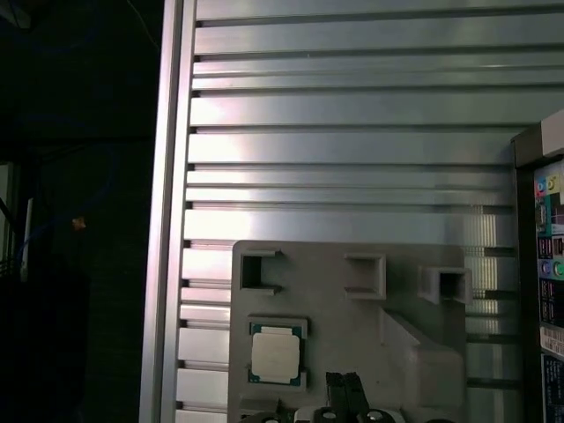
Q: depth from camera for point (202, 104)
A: ~36.6 cm
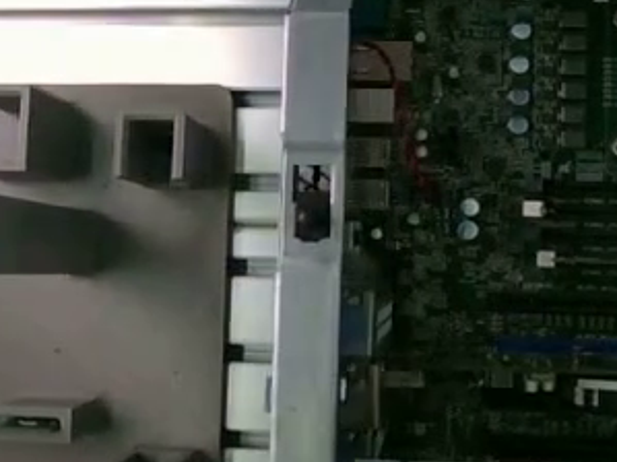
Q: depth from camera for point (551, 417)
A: ~34.0 cm
